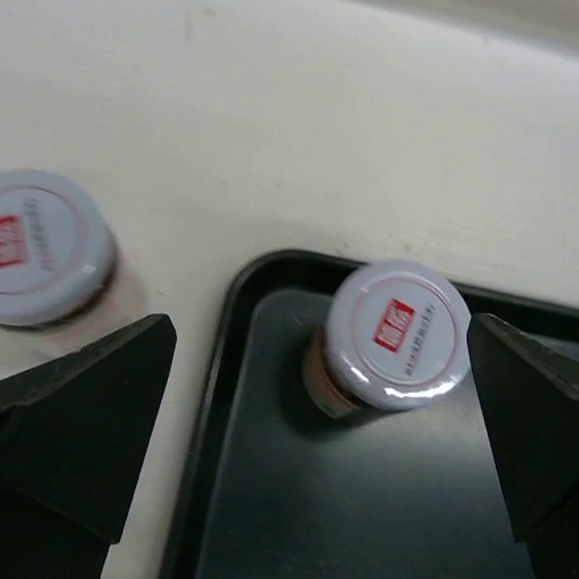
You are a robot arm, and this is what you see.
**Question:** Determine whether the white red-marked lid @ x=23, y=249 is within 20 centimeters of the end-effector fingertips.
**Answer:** Yes

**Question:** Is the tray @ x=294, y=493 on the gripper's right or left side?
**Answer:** Left

